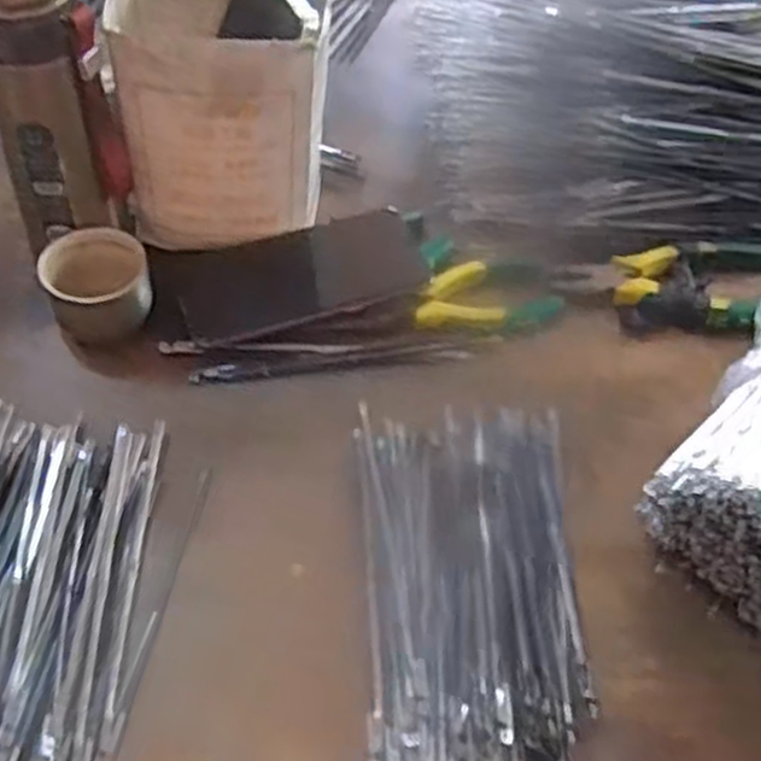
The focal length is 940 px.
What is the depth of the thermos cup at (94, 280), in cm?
57.8
